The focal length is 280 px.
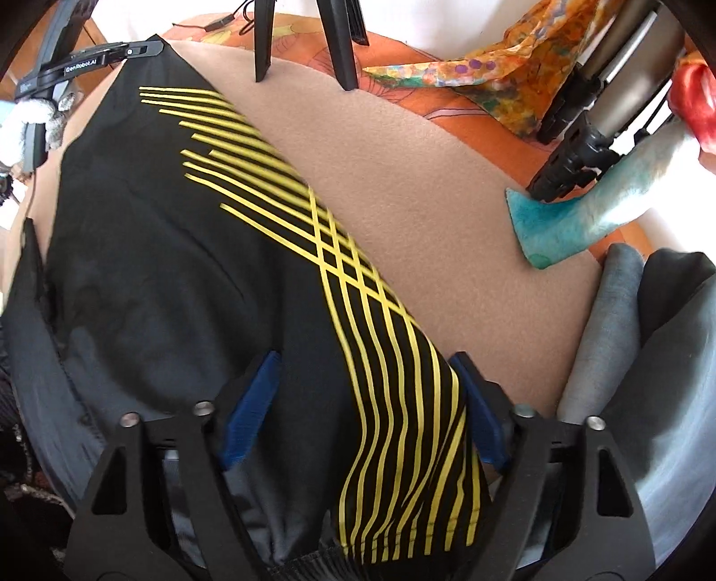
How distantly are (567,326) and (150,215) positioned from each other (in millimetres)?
279

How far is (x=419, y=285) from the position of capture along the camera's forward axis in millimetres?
131

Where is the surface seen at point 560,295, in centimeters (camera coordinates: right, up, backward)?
(11.7, -0.4, -12.9)

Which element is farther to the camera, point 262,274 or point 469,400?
point 262,274

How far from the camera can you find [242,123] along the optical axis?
16.2 cm

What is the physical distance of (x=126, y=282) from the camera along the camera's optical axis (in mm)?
145

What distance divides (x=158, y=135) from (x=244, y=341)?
0.678 ft

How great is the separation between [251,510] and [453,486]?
108 millimetres

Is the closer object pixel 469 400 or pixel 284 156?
pixel 469 400

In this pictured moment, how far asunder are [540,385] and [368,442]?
0.323 ft

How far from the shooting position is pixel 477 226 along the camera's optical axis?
0.135 meters

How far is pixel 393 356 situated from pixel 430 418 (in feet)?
0.104

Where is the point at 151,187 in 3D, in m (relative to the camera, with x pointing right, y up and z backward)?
(-0.156, 0.077, -0.157)

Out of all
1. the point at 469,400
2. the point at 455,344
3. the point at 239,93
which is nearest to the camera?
the point at 469,400

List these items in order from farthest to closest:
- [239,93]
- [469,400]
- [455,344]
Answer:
[239,93] → [455,344] → [469,400]

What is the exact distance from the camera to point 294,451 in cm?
11.5

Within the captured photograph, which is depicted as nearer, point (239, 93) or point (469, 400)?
point (469, 400)

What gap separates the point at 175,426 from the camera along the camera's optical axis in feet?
0.202

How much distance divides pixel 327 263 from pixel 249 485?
0.125 m

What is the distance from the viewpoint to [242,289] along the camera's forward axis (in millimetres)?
138

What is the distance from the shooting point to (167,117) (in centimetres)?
17.5

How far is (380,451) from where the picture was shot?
0.109 meters

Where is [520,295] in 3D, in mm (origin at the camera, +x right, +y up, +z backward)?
(87, -3, -130)
